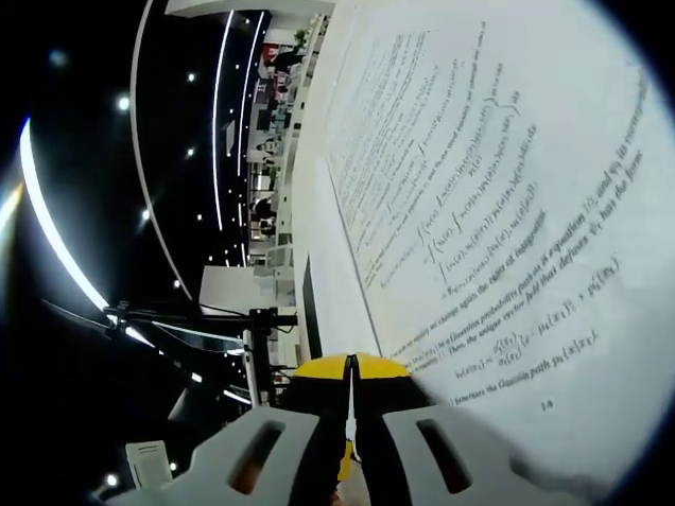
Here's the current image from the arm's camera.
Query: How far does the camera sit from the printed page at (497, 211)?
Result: About 4.6 centimetres
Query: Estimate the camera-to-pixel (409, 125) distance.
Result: About 8.5 centimetres
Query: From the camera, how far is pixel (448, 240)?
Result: About 6.4 centimetres
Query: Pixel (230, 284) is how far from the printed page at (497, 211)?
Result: About 478.7 centimetres
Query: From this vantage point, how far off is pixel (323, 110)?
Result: About 35.3 centimetres
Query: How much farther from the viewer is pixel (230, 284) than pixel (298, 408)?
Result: About 416.2 centimetres
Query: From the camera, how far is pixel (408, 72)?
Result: About 8.1 centimetres
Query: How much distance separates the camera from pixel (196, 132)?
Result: About 336.3 centimetres
